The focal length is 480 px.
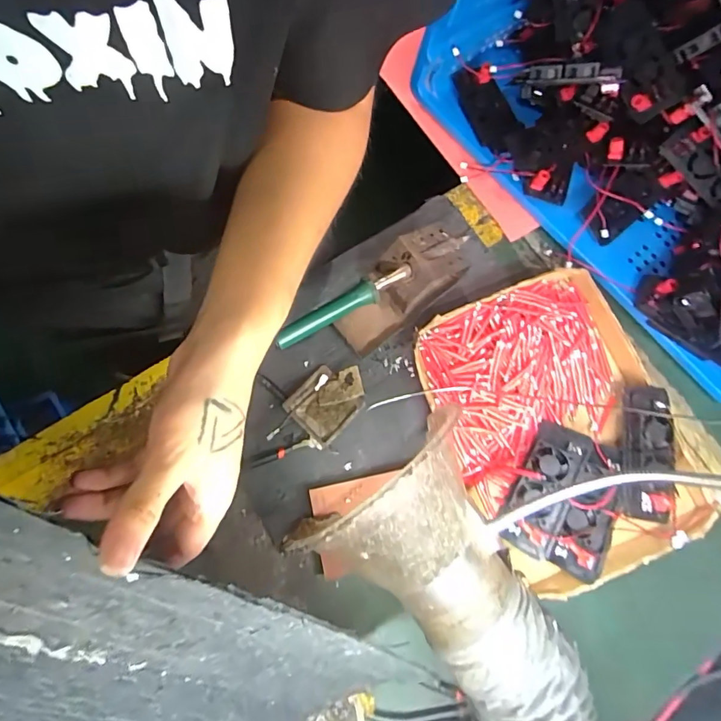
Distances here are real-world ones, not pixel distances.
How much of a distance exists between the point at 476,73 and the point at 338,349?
41.9 centimetres

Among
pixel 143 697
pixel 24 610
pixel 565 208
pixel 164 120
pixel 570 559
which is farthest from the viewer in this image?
pixel 565 208

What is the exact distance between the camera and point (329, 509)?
1.782ft

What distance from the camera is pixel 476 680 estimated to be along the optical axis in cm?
45.0

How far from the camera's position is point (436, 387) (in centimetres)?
56.4

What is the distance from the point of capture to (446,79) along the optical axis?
62.7 centimetres

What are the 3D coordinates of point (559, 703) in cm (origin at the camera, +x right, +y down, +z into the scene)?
(16.6, 28.3, 44.6)

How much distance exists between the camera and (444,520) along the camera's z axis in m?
0.433

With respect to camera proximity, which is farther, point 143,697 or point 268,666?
point 268,666

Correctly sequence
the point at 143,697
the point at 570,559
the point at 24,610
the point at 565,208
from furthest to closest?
the point at 565,208
the point at 570,559
the point at 143,697
the point at 24,610

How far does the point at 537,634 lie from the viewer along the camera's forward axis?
1.491 ft

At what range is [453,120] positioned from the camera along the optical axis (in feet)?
2.078

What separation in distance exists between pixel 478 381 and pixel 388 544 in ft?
0.743

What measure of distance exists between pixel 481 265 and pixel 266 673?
1.597ft

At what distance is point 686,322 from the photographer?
0.555 metres

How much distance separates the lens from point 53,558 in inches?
10.13

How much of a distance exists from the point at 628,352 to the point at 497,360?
157 mm

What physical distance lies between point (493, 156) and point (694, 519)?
48.3 cm

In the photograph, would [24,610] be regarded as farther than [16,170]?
Yes

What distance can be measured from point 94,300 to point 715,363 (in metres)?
0.674

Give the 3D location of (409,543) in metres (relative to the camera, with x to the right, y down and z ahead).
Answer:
(0.040, 0.147, 0.420)

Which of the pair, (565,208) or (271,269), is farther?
(565,208)

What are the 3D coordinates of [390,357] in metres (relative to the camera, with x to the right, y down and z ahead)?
(0.035, -0.009, 0.596)
